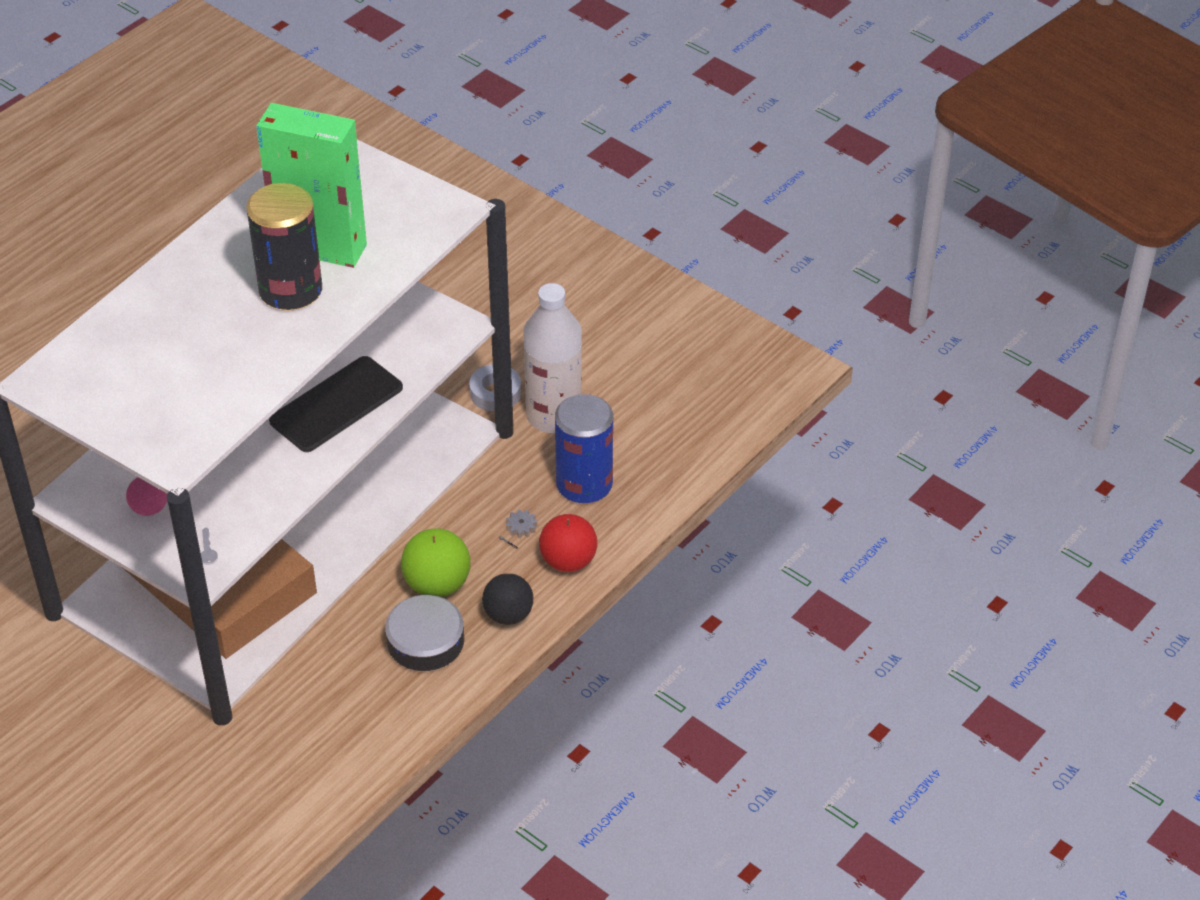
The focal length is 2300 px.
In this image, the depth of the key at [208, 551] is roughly 2.4 metres.
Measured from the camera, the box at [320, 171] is 2.3 metres away.
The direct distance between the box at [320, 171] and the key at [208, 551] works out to 0.4 metres.
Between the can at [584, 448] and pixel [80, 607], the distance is 0.6 metres.
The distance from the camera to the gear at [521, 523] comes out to 2.6 metres.
